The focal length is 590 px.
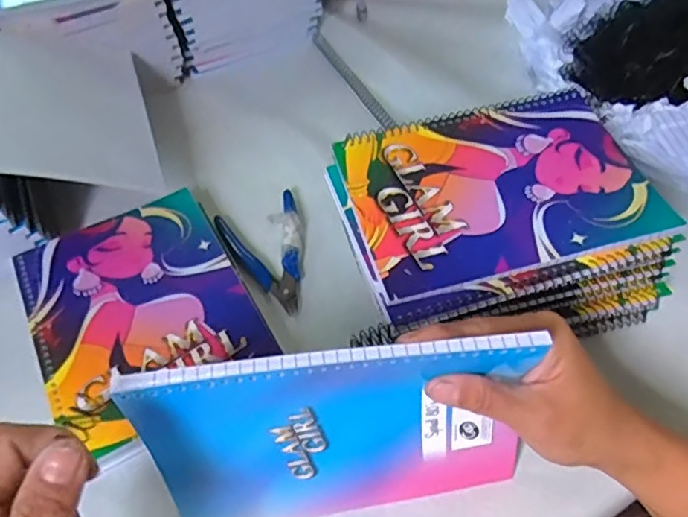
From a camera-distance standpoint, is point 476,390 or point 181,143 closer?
point 476,390

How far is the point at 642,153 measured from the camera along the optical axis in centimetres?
46.6

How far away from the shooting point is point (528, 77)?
0.572 meters

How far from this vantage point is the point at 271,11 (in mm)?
641

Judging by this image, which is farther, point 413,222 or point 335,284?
point 335,284

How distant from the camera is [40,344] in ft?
1.378

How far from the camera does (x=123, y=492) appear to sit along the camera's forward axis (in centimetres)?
37.4

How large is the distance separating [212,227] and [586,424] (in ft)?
1.072

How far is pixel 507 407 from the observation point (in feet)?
0.926

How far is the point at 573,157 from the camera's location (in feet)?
1.355

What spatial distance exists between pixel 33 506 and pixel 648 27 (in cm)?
56.4

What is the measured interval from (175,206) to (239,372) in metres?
0.267

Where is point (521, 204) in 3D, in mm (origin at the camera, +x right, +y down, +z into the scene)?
(118, -36, 391)

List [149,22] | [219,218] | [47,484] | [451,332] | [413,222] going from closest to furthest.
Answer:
[47,484] → [451,332] → [413,222] → [219,218] → [149,22]

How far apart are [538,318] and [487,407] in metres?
0.050

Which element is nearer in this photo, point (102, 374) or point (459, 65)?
point (102, 374)

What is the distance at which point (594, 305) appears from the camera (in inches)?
15.47

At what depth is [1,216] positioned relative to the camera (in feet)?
1.458

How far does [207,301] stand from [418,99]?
310 millimetres

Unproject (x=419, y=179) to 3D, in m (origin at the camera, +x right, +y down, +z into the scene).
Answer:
(0.052, -0.054, 0.409)

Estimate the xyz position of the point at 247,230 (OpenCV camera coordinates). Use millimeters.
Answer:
(-83, -24, 509)

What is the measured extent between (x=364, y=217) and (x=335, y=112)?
24.6cm

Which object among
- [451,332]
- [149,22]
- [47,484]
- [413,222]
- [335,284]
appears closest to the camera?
[47,484]
